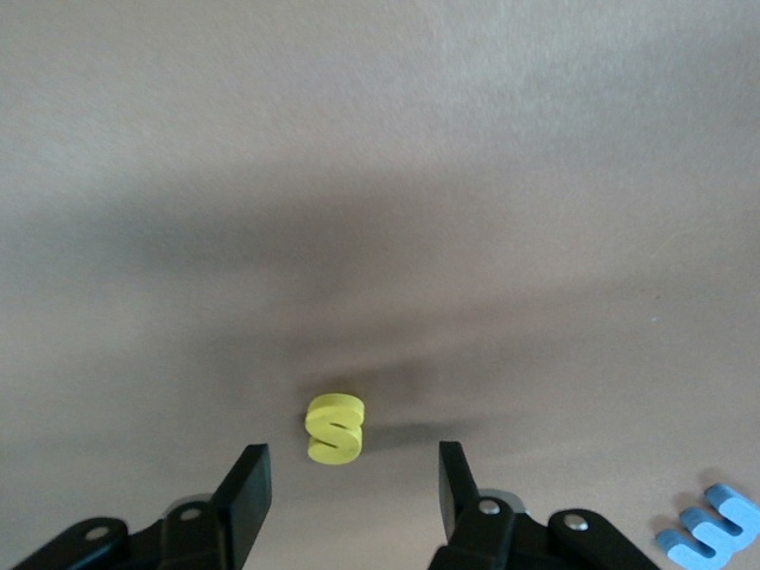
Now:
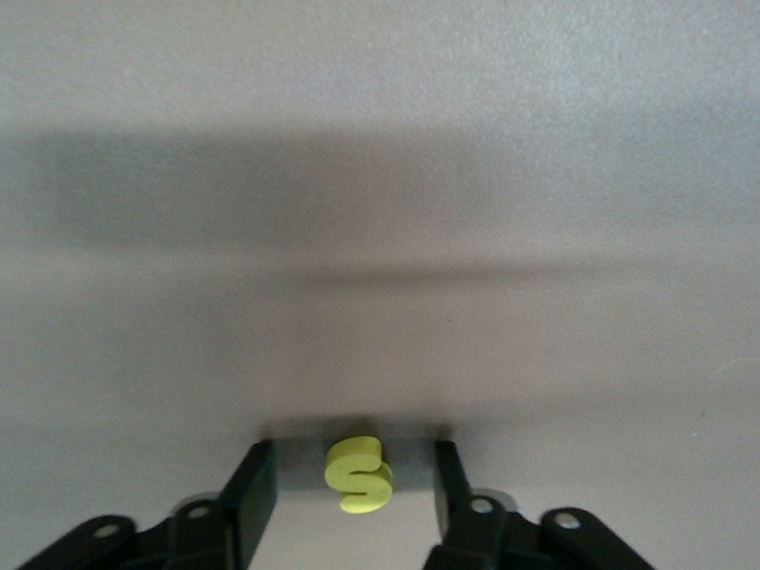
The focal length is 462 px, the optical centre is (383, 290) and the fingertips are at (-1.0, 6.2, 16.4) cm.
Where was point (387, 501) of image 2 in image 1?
[357, 456]
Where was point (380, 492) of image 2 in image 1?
[351, 448]
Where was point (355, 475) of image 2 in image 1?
[337, 428]
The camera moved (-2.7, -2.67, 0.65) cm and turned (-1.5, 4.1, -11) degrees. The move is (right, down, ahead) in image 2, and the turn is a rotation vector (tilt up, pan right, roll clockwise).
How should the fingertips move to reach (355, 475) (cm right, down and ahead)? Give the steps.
Same point in image 1: (337, 428)
Lens distortion: small
Without the rotation = (337, 428) rotated by (1.5, -4.1, 11) degrees = (279, 402)
Disparity in x = 279 - 355 = -76 px
Pixels from centre = 279 - 383 = -104 px
Depth = (focal length · move right - pixels from centre · move ahead) / disparity = (462 · (-2.7) - (-104) · 0.65) / (-76) = (-1247.4 - (-67.6)) / (-76) = -1179.8 / (-76) = 15.5 cm
Right of the camera = (x - centre x) · depth / focal length = (355 - 383) · 15.5 / 462 = -0.9 cm
Down from the camera = (y - centre y) · depth / focal length = (475 - 290) · 15.5 / 462 = 6.2 cm
Offset = (right, down, depth) - fingertips = (-0.9, 6.2, 15.5) - (-1.0, 6.2, 16.4) = (0.1, 0.0, -0.9) cm
Is that point where the fingertips would close? yes
